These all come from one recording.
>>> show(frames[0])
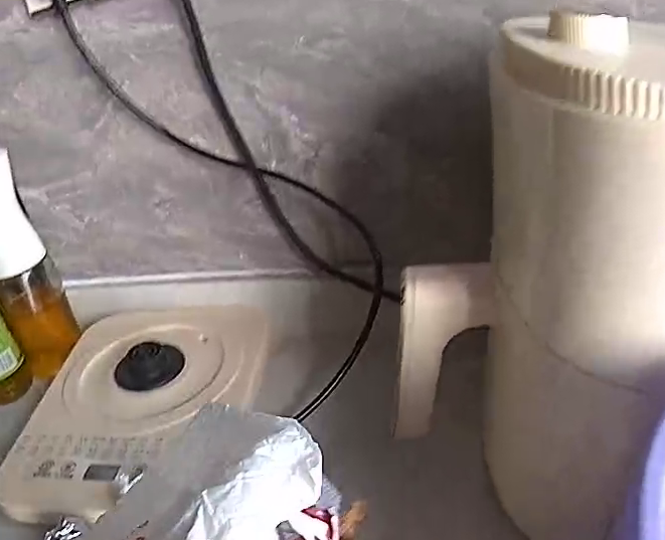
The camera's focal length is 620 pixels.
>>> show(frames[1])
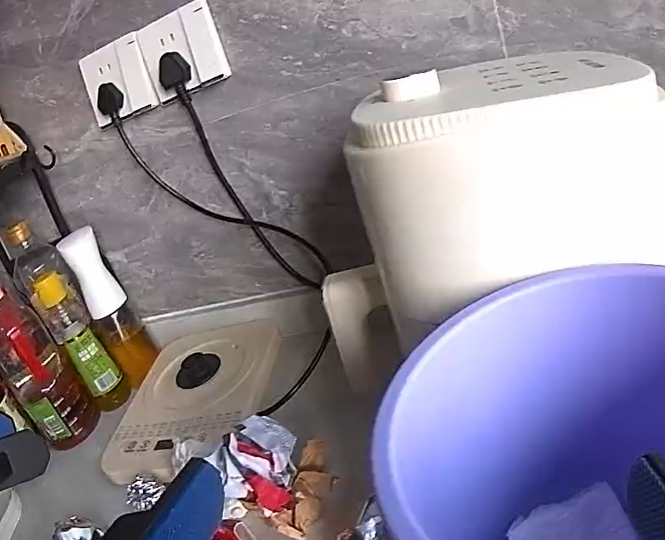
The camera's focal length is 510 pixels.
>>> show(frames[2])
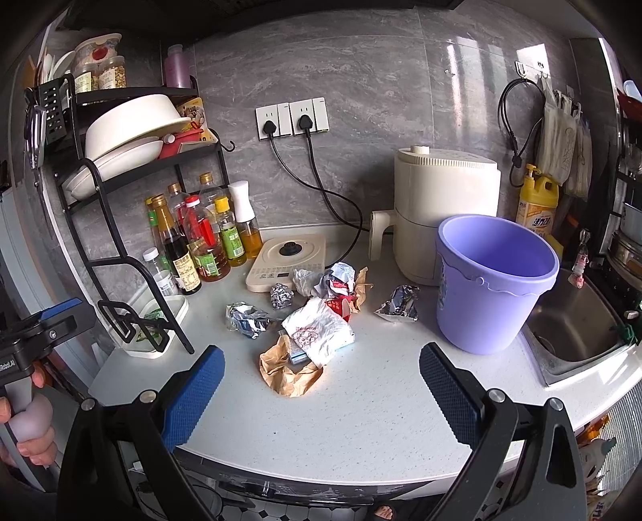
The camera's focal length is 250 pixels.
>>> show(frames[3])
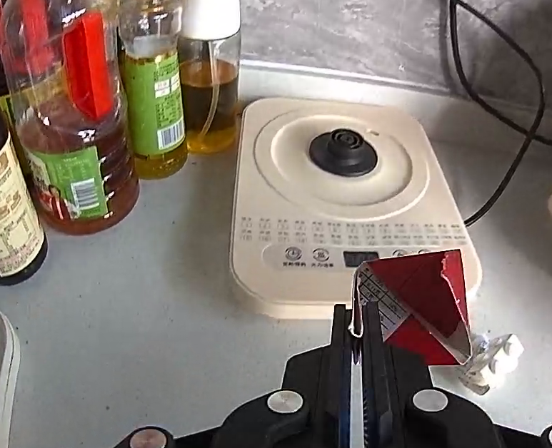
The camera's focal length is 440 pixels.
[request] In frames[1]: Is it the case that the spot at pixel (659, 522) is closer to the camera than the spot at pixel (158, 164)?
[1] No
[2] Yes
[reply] 2
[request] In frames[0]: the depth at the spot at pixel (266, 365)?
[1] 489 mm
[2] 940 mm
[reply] 1
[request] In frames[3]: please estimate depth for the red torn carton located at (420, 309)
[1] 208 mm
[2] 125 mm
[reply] 2
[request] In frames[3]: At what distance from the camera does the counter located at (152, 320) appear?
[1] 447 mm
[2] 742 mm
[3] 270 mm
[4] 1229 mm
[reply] 3
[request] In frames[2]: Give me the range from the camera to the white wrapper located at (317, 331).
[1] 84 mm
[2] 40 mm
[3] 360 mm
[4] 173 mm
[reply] 3
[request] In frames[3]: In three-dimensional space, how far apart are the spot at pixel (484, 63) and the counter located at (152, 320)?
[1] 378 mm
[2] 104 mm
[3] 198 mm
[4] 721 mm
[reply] 1
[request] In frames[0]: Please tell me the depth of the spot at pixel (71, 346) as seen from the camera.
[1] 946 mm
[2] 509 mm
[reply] 2
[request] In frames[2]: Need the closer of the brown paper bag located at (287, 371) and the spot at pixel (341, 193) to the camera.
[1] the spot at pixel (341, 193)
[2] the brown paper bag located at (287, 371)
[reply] 2
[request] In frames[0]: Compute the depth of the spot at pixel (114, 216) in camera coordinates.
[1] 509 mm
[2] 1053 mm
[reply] 1
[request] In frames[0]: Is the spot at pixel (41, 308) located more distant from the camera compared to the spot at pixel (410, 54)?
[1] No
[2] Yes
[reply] 2
